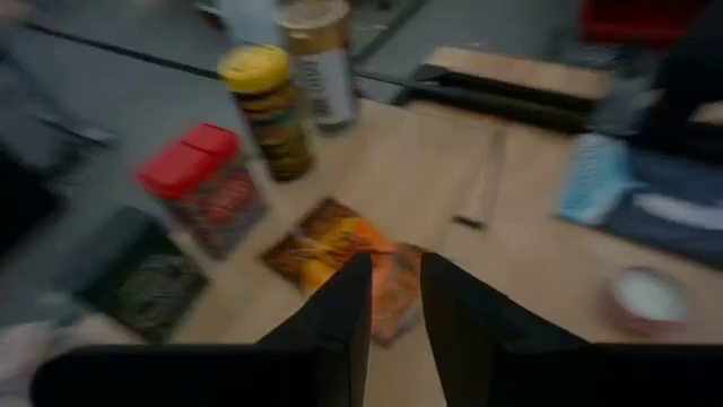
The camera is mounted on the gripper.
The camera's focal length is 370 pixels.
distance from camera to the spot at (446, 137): 0.347 metres.
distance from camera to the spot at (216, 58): 2.491 metres.
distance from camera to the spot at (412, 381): 0.217 metres.
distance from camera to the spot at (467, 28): 2.354 metres.
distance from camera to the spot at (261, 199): 0.288 metres.
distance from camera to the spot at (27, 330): 0.190 metres.
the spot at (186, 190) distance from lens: 0.227 metres.
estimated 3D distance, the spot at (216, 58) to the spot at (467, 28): 1.690 metres.
